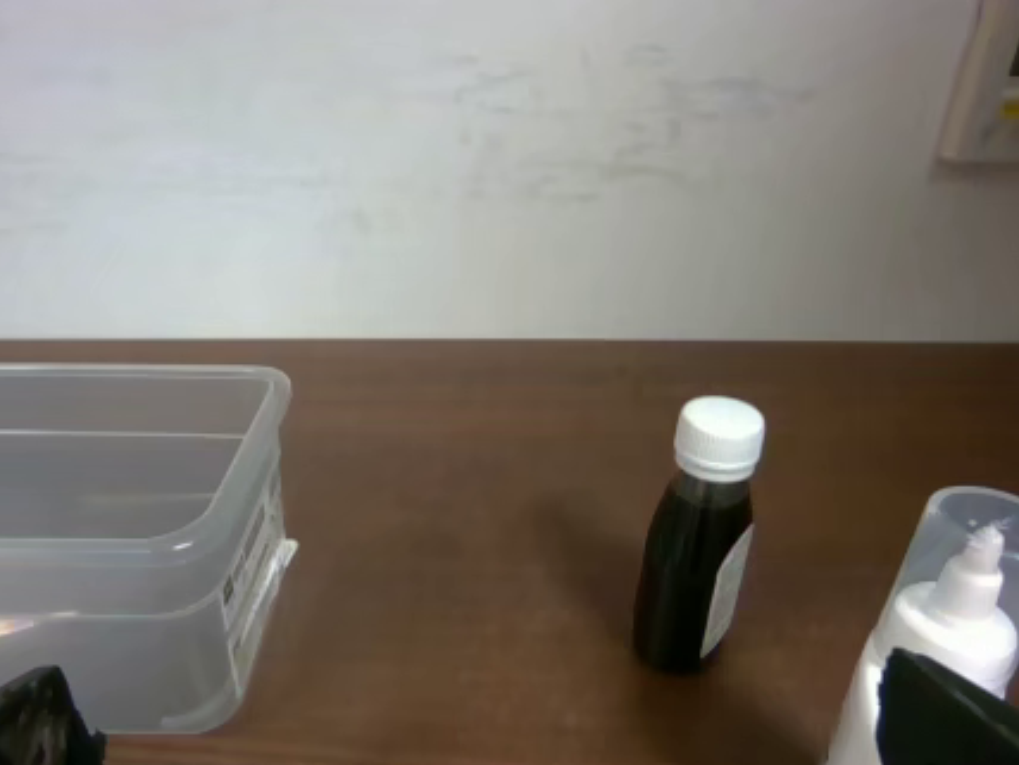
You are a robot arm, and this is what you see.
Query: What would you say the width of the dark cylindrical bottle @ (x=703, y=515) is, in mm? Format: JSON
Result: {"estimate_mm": 37}
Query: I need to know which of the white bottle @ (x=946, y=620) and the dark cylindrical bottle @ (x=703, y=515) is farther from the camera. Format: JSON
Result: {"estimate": "dark cylindrical bottle"}
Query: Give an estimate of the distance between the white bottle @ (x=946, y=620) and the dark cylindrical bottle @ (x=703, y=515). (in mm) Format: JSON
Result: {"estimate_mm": 115}
